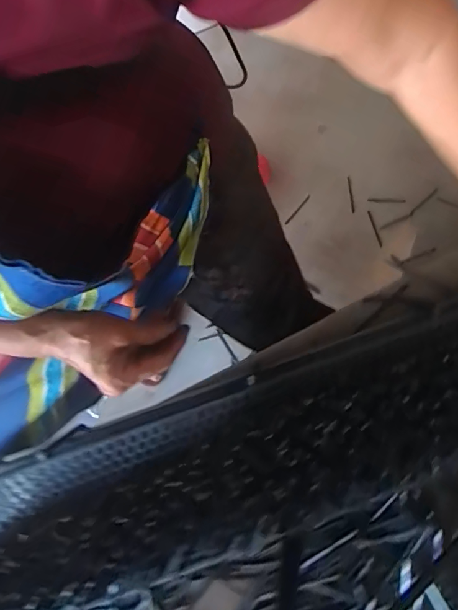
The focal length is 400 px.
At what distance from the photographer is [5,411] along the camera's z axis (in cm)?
60.2

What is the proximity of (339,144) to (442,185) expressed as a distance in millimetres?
302

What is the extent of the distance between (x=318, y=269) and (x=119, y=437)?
0.652 m

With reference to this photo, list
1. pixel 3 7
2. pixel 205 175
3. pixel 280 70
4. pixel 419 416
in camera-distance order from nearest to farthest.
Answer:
pixel 3 7 < pixel 419 416 < pixel 205 175 < pixel 280 70

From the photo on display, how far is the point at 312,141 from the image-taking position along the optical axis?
3.322 feet

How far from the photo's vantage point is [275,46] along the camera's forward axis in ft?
3.150

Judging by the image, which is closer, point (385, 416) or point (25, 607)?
point (385, 416)

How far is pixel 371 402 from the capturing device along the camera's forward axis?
0.389 m

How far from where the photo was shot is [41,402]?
0.589 m

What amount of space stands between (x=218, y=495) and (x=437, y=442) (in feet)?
0.667

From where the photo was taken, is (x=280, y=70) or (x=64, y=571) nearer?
(x=64, y=571)

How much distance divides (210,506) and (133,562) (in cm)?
8.1

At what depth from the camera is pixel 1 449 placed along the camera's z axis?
63.2 cm

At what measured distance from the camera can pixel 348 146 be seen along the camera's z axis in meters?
0.990

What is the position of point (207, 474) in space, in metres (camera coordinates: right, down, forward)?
(-0.009, 0.138, 0.417)

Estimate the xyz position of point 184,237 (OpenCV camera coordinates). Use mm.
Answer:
(-42, -84, 450)

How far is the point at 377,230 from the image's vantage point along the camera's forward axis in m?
0.983

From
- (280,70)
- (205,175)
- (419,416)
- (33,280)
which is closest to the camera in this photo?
(33,280)

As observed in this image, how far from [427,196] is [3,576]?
0.997 m

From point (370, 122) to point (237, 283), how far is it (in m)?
0.736

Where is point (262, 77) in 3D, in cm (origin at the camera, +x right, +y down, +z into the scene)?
(9.6, -65.4, 100.2)

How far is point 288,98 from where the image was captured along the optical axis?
1.006 meters
